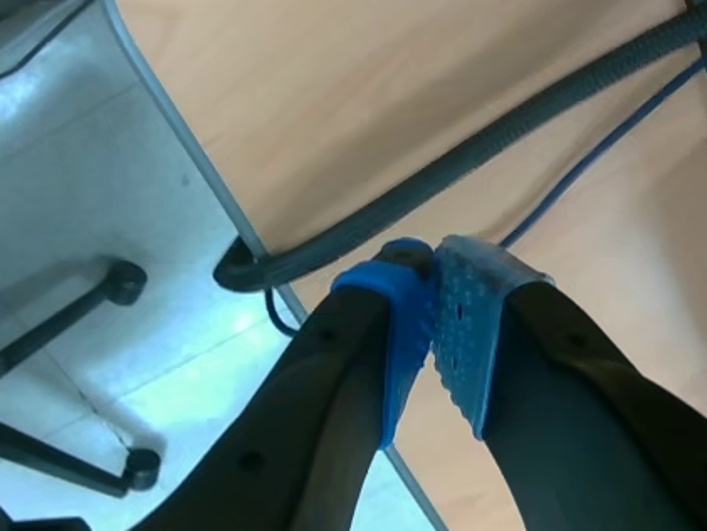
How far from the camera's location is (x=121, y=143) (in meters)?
1.048

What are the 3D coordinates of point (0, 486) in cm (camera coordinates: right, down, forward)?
(-67.4, 42.3, 128.8)

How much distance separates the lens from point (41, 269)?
112.3 centimetres

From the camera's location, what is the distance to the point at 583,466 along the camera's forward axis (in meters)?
0.080

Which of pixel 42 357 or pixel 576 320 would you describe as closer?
pixel 576 320

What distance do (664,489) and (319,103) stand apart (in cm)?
27.0

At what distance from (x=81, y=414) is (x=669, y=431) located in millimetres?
1311

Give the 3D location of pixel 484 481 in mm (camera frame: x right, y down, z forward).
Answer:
(81, 133, 407)

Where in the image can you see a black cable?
(502, 130)

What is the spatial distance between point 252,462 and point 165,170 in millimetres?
1057

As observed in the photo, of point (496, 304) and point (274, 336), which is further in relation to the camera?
point (274, 336)

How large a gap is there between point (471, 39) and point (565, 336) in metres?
0.243

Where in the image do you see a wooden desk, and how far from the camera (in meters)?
[385,31], 0.299 meters

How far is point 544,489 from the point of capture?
91 mm

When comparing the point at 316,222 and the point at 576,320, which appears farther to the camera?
the point at 316,222

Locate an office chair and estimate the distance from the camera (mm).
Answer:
[39, 335], 1010 mm

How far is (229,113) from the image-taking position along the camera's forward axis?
1.019 ft

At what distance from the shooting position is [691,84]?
1.041ft

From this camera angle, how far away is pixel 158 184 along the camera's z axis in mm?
1079

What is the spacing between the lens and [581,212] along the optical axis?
0.342 meters
